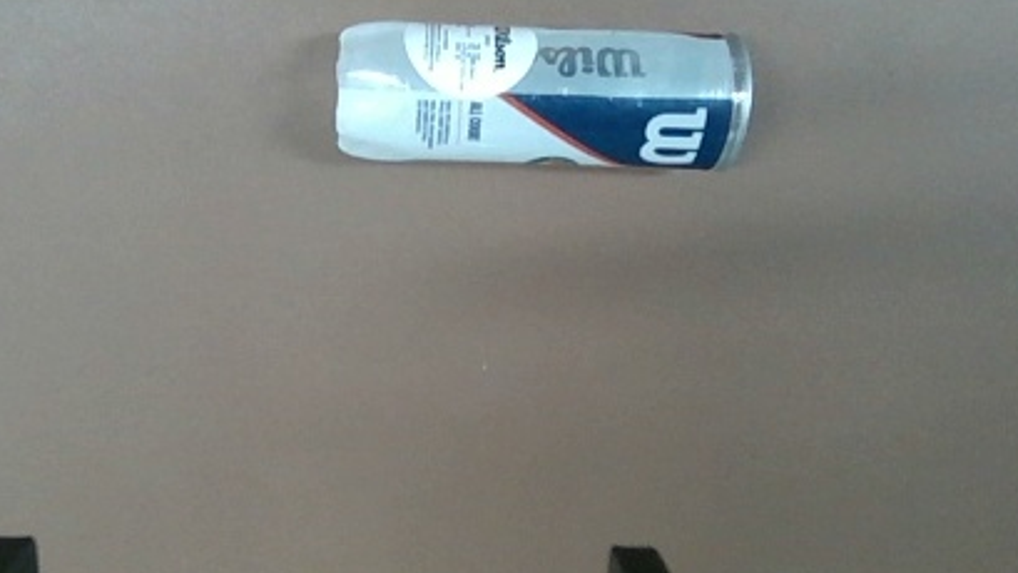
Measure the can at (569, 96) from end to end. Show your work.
Physical size ≈ 21.3 cm
Endpoints: (339, 90), (749, 102)
Size in the image = sqrt((749 - 339)^2 + (102 - 90)^2) = 410 px
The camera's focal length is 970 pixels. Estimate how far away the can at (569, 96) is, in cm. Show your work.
Distance from the camera = focal length * physical size / size in the image = 970 * 21.3 / 410 = 50.4 cm
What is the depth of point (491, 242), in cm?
59.0
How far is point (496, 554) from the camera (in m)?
0.634
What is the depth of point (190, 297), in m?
0.596
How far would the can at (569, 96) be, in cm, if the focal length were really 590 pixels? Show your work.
Distance from the camera = focal length * physical size / size in the image = 590 * 21.3 / 410 = 30.7 cm
